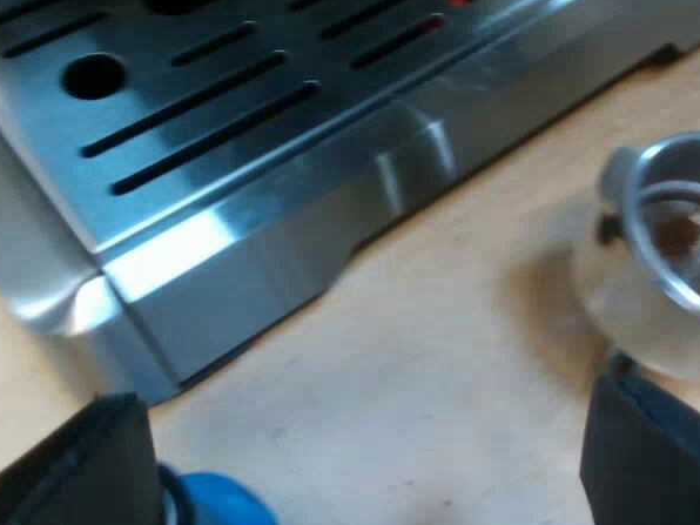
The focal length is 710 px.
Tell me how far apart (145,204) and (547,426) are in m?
0.132

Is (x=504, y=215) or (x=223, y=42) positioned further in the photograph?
(x=504, y=215)

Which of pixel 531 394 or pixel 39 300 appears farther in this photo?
pixel 531 394

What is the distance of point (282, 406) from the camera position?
21.3 centimetres

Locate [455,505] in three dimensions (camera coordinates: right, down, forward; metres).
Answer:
(0.029, 0.068, 0.199)

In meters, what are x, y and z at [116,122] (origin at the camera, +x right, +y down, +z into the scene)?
(-0.064, -0.038, 0.197)

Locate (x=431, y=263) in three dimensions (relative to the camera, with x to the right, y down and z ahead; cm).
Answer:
(2.8, 0.0, 24.3)

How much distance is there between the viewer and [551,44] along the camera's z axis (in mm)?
227

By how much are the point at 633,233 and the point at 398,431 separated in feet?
0.288

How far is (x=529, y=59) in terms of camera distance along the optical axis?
22.3 centimetres

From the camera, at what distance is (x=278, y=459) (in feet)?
0.672

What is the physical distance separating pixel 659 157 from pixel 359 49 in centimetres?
9.0

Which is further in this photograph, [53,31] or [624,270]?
[53,31]

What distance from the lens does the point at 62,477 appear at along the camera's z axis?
0.288ft

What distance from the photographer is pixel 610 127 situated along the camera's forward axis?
0.279 m

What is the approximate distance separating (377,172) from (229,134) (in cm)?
4.3

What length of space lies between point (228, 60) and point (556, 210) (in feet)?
0.411

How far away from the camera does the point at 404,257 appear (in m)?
0.244

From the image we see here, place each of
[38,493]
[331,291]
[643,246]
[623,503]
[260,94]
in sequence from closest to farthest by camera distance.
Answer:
[38,493]
[623,503]
[643,246]
[260,94]
[331,291]

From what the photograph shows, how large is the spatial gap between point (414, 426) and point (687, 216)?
9.7 centimetres

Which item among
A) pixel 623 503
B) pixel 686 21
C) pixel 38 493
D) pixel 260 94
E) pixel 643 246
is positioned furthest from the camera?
pixel 686 21

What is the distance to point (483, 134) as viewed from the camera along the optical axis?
226mm

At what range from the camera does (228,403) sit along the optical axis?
0.701 ft
